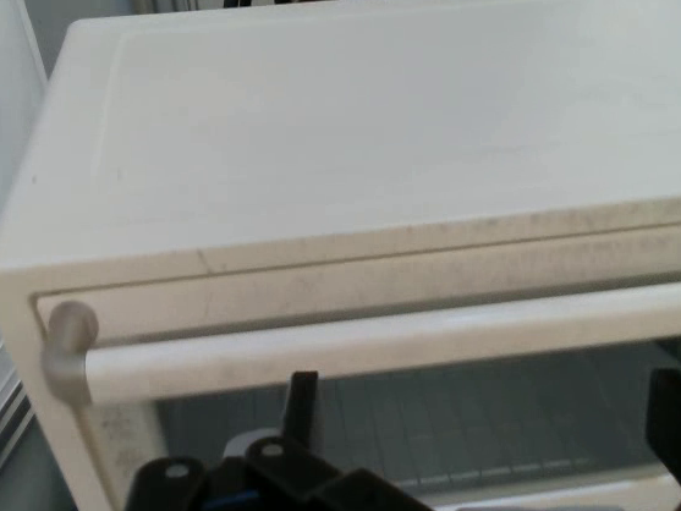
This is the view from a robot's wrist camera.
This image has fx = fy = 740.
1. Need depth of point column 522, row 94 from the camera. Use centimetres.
44.8 cm
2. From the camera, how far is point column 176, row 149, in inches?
16.2 in
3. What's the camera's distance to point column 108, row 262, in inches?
13.4 in
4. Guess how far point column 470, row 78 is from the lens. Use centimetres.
46.9 cm
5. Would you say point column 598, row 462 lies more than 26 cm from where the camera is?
yep
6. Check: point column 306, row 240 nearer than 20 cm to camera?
nope
